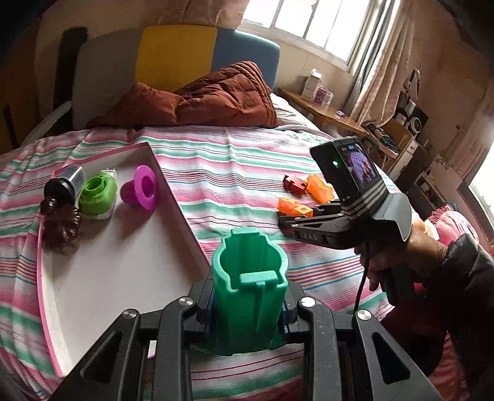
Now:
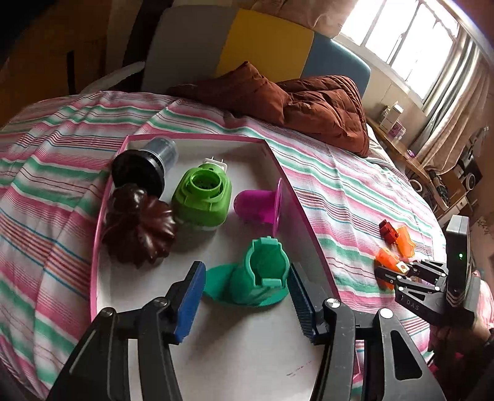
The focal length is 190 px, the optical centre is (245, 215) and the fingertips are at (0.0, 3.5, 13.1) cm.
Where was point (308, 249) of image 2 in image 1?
[177, 213]
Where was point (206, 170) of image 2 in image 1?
[96, 177]
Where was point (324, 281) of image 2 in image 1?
[187, 235]
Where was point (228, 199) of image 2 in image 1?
[113, 192]
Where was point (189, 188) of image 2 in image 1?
[84, 192]
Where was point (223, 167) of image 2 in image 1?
[112, 172]
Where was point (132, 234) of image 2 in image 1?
[55, 230]
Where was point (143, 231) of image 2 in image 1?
[61, 226]
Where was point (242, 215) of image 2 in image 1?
[125, 201]
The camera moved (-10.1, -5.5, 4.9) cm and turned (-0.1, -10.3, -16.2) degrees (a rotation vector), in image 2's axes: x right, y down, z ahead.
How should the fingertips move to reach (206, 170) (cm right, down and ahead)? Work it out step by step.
In image 1: (96, 177)
Lens distortion: too large to triangulate
Depth ≈ 16.6 cm
Right of the camera ≈ -3.5 cm
Down from the camera ≈ -4.1 cm
Offset = (right, down, depth) − fingertips = (-3.5, -4.1, 16.6) − (0.0, 3.5, 13.1) = (-3.5, -7.6, 3.5) cm
Is that point where the fingertips would close? no
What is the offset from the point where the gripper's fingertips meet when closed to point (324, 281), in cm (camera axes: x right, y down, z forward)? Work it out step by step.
In image 1: (187, 235)
Lens distortion: too large to triangulate
Depth ≈ 15.7 cm
Right of the camera ≈ 7.3 cm
Down from the camera ≈ 6.1 cm
Offset = (right, down, depth) − fingertips = (7.3, 6.1, 15.7) − (0.0, 3.5, 13.1) = (7.3, 2.6, 2.6) cm
Is that point where the fingertips would close? no
